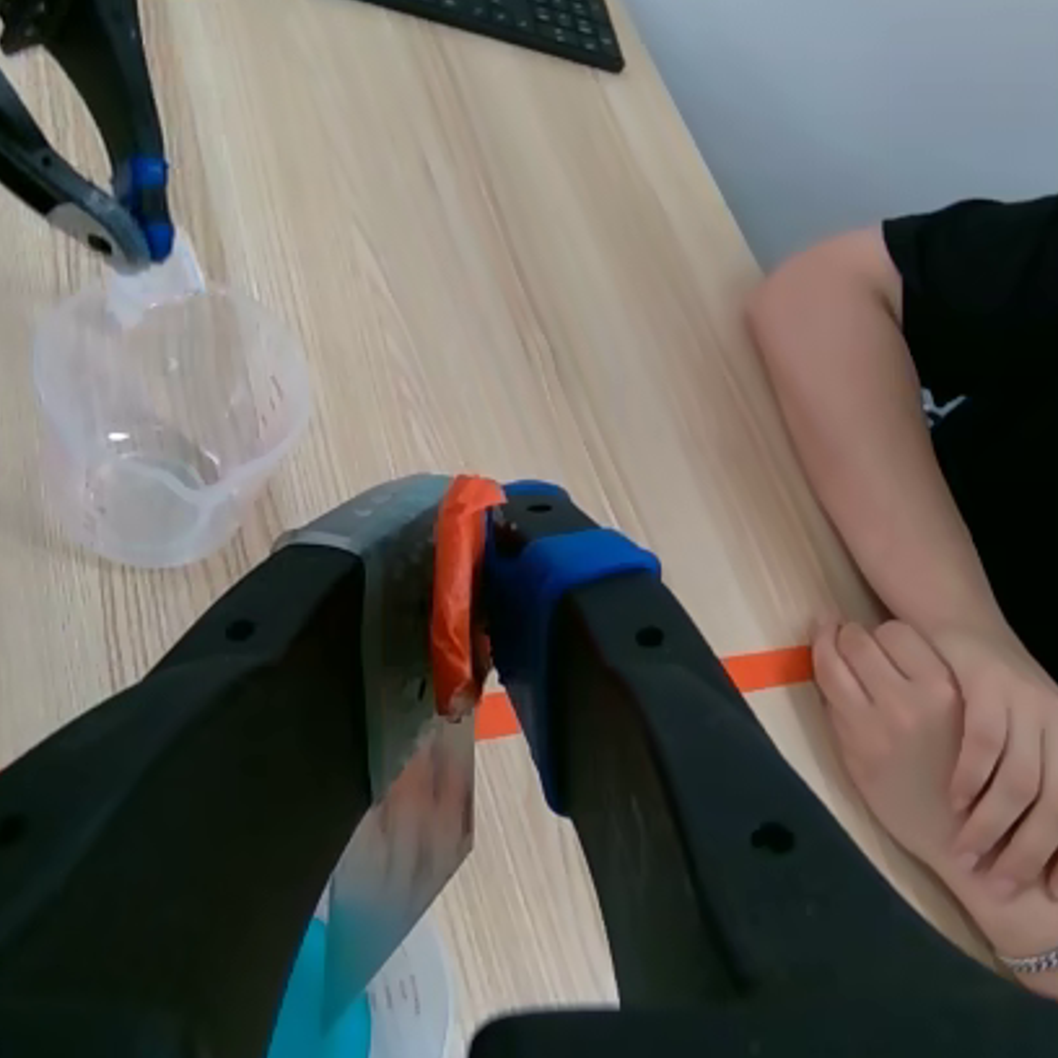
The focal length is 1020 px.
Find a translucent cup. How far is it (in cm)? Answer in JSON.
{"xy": [175, 382], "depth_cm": 43.6}
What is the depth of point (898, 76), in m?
0.828
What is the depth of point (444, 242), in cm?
59.7
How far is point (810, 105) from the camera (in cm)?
87.2
